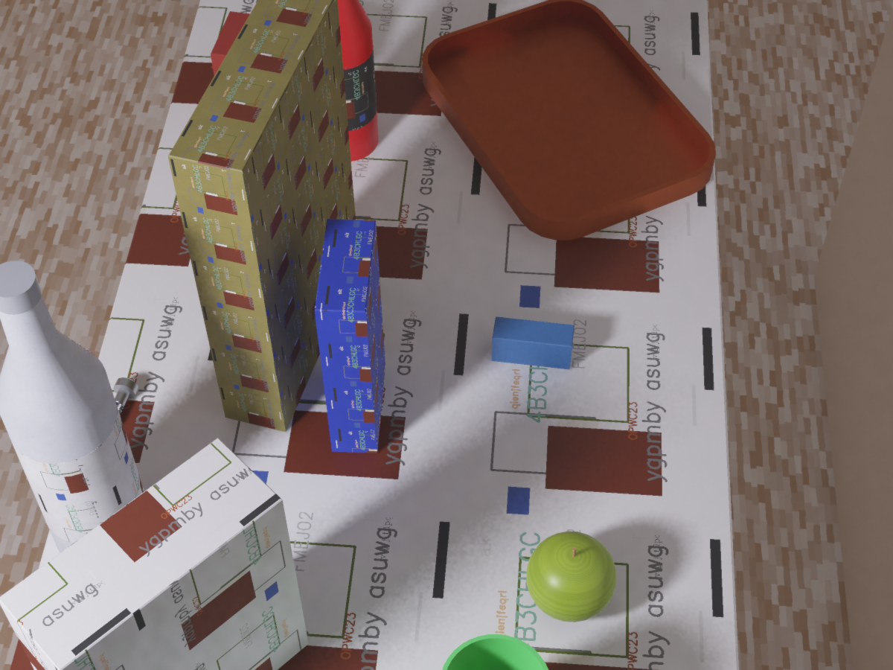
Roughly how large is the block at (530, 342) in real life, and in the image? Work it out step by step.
Real size ≈ 6.7 cm
Opposite edges: (492, 338), (572, 347)
Apparent size = √((572 - 492)² + (347 - 338)²) = 81 px
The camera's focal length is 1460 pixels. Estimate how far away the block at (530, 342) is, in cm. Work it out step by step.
Depth = focal length · real size / apparent size = 1460 · 6.7 / 81 = 120.8 cm
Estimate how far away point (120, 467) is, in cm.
105.4
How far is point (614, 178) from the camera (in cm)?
137.6
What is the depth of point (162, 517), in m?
0.92
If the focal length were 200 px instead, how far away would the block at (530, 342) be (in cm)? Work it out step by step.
Depth = focal length · real size / apparent size = 200 · 6.7 / 81 = 16.5 cm
